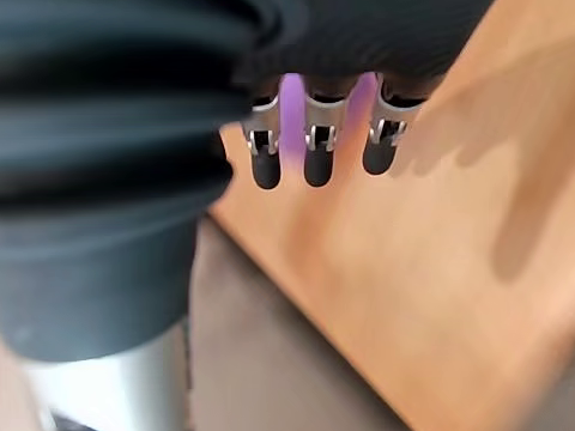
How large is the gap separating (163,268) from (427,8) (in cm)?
6.9

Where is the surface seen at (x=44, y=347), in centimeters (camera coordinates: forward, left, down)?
(6.6, 4.7, 2.5)

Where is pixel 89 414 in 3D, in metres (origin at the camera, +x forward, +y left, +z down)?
(0.074, 0.043, 0.043)

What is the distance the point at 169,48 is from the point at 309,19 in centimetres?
2.6

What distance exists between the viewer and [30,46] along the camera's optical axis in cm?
4.4

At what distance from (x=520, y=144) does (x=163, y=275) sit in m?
0.19

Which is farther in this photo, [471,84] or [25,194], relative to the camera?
[471,84]

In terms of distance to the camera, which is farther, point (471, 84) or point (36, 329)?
point (471, 84)

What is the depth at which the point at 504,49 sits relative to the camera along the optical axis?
187mm

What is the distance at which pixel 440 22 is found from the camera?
73 millimetres

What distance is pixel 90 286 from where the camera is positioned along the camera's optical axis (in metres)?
0.06

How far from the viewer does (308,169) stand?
177 mm

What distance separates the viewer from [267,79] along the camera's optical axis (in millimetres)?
98

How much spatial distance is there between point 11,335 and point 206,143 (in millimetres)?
52

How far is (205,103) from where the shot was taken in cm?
5.8

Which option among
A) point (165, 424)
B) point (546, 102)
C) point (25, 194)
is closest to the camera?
point (25, 194)

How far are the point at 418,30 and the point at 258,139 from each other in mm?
78

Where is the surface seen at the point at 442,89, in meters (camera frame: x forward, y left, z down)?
(0.205, -0.084, -0.069)

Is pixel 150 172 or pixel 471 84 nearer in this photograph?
pixel 150 172

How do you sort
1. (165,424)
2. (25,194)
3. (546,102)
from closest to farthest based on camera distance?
(25,194) → (165,424) → (546,102)

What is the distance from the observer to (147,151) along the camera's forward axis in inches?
2.28

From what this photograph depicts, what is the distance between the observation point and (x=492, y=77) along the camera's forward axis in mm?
191

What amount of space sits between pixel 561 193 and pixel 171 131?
19.3cm
